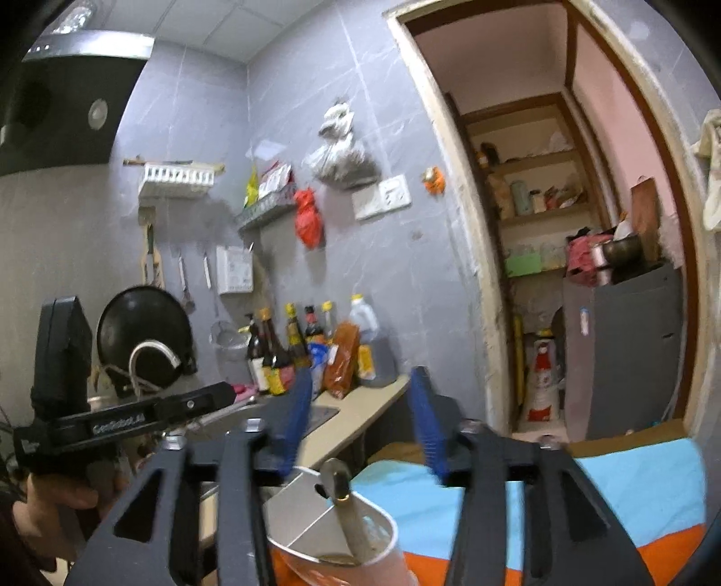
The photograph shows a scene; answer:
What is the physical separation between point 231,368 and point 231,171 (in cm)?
74.5

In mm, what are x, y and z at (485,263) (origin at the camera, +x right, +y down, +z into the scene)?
(310, -93, 622)

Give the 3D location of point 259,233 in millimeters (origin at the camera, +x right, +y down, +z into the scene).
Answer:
(-387, -264, 1019)

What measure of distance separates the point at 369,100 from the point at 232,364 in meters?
0.958

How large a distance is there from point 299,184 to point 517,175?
1577mm

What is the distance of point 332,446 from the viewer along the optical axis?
46.0cm

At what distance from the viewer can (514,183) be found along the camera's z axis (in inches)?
61.67

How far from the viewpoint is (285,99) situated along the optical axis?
34.17 inches

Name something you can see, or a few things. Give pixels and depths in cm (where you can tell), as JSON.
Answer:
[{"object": "spoon", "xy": [347, 509], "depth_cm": 16.5}, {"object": "desk", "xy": [631, 491]}]

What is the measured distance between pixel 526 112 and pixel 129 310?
237.2 cm

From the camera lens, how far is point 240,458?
0.221 ft

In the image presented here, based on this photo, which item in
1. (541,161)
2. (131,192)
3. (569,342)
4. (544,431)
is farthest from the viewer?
(541,161)

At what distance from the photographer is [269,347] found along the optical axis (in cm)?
77.2

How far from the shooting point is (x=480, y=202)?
630 mm

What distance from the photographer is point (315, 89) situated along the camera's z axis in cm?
78.2

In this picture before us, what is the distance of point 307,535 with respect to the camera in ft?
0.471

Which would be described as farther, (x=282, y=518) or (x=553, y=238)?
(x=553, y=238)
